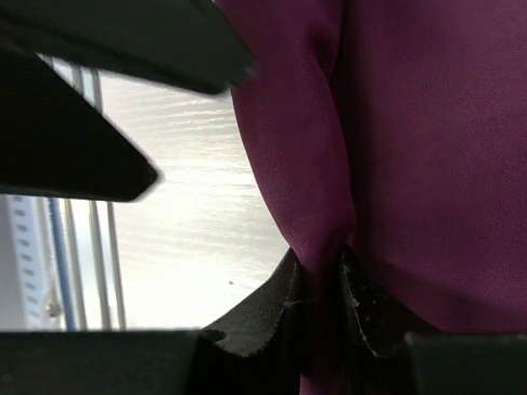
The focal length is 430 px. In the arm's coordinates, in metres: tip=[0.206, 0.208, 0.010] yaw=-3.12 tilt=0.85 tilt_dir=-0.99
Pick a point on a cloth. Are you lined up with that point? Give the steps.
Cloth: pixel (457, 113)
Where the gripper would land if lowered vertically: (331, 255)
Offset right in the image ≈ 0.043 m
Offset up in the image ≈ 0.050 m
Image right, in the arm's axes = (cos(yaw), sin(yaw)) = (cos(-3.12), sin(-3.12)) = (-1.000, -0.022)
Image up, in the arm's axes = (-sin(yaw), cos(yaw)) = (0.022, -1.000)
Move = offset right * image right + offset up * image up = 0.043 * (-1.000, -0.022) + 0.050 * (0.022, -1.000) = (-0.042, -0.051) m
Target = tip + move = (0.206, 0.208) + (-0.042, -0.051) = (0.164, 0.157) m
Distance to move = sqrt((-0.042)^2 + (-0.051)^2) = 0.066 m
Lined up (within 0.02 m)? 0.066 >= 0.02, so no
